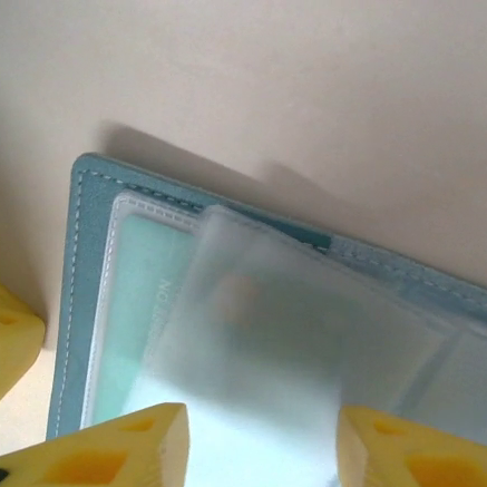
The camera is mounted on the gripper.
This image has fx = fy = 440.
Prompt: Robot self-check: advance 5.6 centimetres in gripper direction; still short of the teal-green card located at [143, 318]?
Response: No.

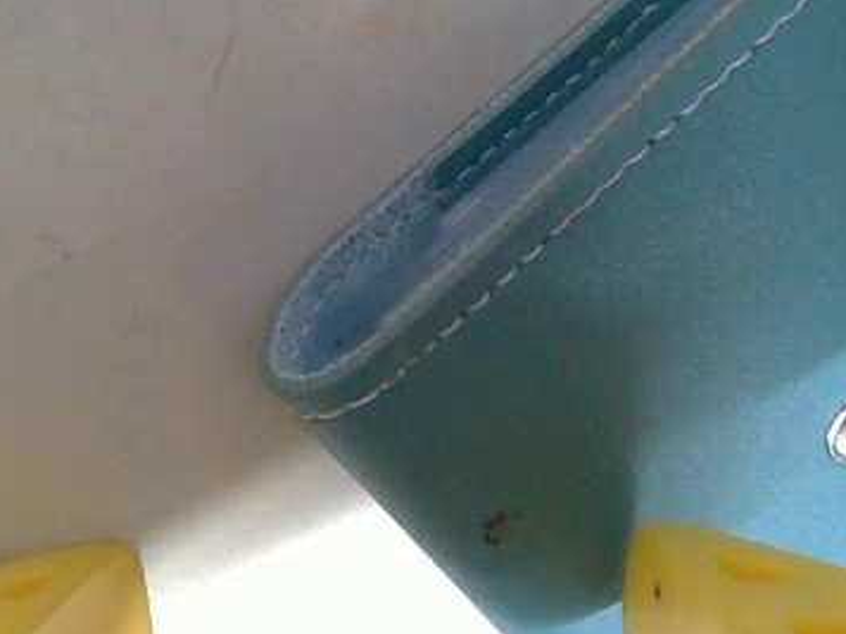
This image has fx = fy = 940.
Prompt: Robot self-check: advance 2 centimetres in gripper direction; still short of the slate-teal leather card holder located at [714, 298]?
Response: No.

